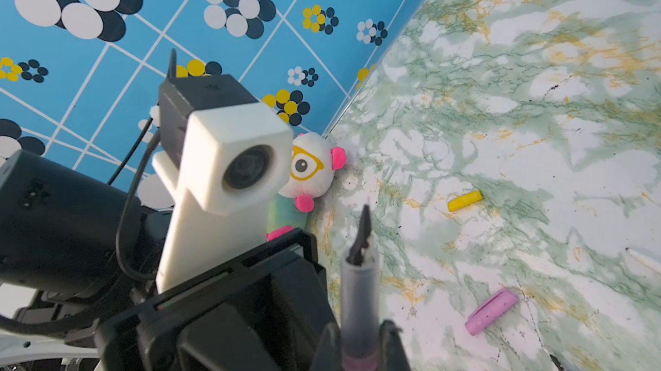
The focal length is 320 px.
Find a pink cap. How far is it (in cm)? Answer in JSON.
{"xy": [503, 300], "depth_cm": 30.7}
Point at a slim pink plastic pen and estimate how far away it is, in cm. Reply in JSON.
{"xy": [361, 271], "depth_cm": 8.2}
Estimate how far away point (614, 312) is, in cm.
26.0
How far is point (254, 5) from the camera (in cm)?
54.4
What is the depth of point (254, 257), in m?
0.156
